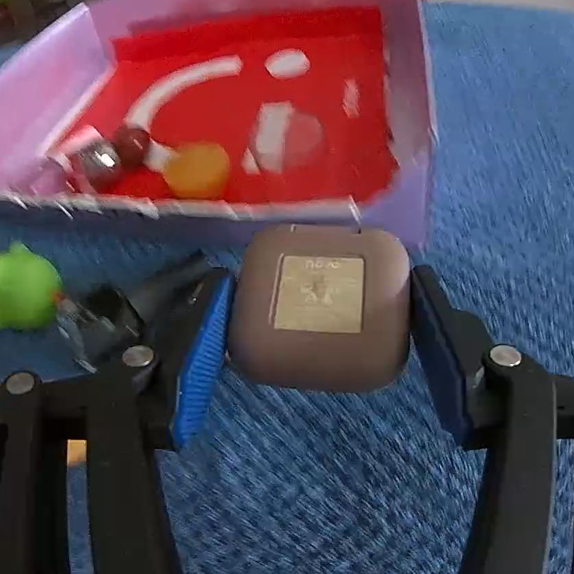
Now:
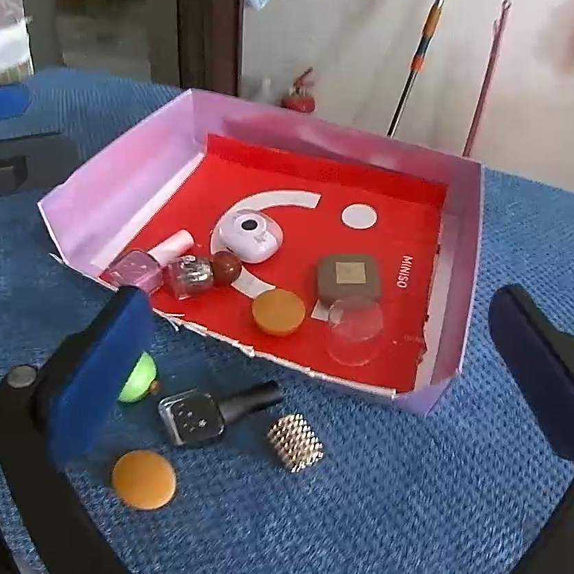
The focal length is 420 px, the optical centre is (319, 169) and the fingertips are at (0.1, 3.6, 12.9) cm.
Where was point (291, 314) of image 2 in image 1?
[212, 165]
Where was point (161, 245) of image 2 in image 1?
[62, 146]
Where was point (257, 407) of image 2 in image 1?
[181, 288]
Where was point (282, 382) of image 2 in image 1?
[207, 247]
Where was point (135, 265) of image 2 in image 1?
[33, 171]
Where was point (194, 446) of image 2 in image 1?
[104, 355]
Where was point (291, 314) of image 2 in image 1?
[211, 165]
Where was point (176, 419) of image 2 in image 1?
[80, 327]
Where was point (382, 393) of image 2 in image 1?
[342, 212]
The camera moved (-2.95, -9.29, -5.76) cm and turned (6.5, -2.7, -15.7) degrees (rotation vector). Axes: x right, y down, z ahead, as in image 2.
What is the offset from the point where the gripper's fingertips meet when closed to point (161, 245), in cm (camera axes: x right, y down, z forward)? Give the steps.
Same point in image 1: (62, 146)
Lens distortion: too large to triangulate
Depth by eye ≈ 31.8 cm
Right of the camera ≈ -12.7 cm
Down from the camera ≈ 6.2 cm
From the fingertips = (right, down, depth) - fingertips = (-12.7, 6.2, 31.8) - (0.1, 3.6, 12.9) = (-12.8, 2.6, 18.9) cm
Between the fingers? no
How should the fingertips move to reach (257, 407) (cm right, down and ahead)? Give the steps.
Same point in image 1: (181, 288)
Lens distortion: too large to triangulate
Depth by eye ≈ 22.8 cm
Right of the camera ≈ -3.8 cm
Down from the camera ≈ 14.7 cm
From the fingertips = (right, down, depth) - fingertips = (-3.8, 14.7, 22.8) - (0.1, 3.6, 12.9) = (-3.9, 11.1, 9.9) cm
Between the fingers? no
